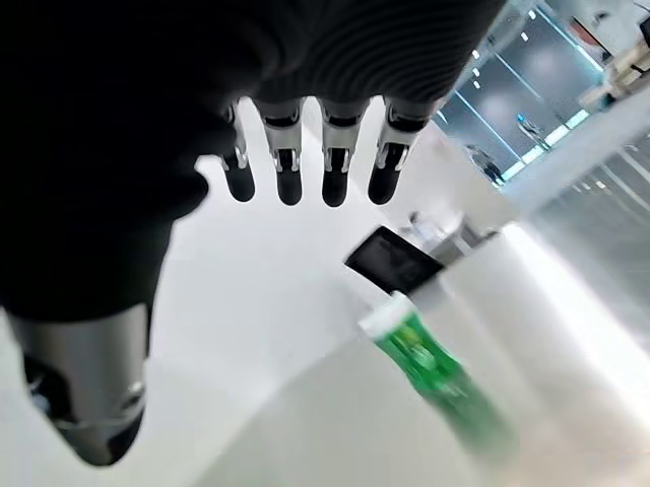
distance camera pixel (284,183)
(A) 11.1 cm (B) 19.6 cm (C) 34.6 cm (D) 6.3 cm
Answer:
(B) 19.6 cm
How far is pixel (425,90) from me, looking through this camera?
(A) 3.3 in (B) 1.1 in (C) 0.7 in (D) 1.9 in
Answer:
(A) 3.3 in
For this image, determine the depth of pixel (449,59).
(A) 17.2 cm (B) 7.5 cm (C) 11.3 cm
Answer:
(B) 7.5 cm
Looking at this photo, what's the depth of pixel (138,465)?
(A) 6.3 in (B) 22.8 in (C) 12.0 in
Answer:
(B) 22.8 in
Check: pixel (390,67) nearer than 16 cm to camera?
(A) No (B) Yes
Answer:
(B) Yes
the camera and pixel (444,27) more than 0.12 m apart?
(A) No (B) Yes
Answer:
(A) No
